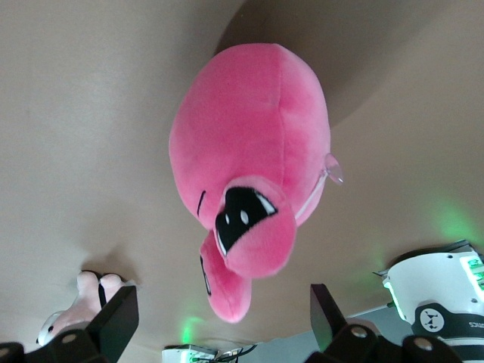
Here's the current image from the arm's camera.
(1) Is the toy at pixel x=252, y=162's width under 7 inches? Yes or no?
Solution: yes
